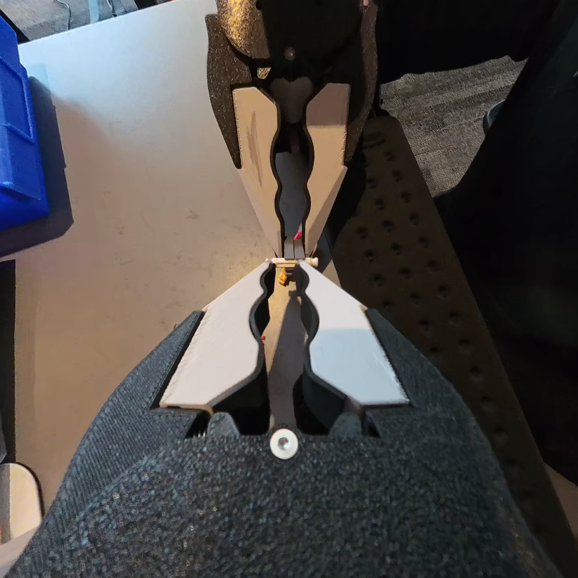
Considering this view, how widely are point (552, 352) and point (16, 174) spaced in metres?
0.475

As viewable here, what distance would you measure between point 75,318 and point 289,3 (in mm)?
283

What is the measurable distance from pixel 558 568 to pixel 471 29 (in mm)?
417

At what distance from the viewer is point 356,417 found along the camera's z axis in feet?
0.195

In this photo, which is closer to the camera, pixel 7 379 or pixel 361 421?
pixel 361 421

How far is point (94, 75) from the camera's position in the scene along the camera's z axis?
273 millimetres

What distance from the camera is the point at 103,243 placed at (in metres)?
0.239

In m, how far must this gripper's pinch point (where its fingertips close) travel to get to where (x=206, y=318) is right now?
0.074

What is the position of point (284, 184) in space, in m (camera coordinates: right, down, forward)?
(-0.005, -0.104, 0.240)

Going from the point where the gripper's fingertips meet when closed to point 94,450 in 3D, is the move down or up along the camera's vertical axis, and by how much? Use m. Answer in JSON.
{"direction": "down", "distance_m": 0.051}

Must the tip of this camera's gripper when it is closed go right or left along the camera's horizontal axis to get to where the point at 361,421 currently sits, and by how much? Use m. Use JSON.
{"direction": "right", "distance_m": 0.018}

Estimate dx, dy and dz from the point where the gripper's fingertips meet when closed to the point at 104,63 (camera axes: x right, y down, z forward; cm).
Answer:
(-20.9, -24.1, 12.3)

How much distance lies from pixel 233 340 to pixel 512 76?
168.0cm

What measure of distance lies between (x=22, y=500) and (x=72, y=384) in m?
0.094

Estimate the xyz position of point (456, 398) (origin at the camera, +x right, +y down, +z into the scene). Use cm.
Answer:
(4.4, 2.9, 6.4)

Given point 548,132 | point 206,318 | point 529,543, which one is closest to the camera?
point 529,543

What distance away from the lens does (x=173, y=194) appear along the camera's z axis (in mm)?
244

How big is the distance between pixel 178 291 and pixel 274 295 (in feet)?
0.297

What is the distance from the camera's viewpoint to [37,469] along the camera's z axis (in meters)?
0.207

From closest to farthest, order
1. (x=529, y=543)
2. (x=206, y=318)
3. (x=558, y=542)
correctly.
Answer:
(x=529, y=543) < (x=206, y=318) < (x=558, y=542)

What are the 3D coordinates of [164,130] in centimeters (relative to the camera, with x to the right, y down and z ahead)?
(-13.1, -16.8, 25.7)

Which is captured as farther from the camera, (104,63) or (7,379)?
(104,63)

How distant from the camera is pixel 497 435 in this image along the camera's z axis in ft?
0.575

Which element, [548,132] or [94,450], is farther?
[548,132]

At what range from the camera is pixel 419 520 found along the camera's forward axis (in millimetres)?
41

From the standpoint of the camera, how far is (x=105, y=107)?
265 millimetres

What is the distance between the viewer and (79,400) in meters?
0.215
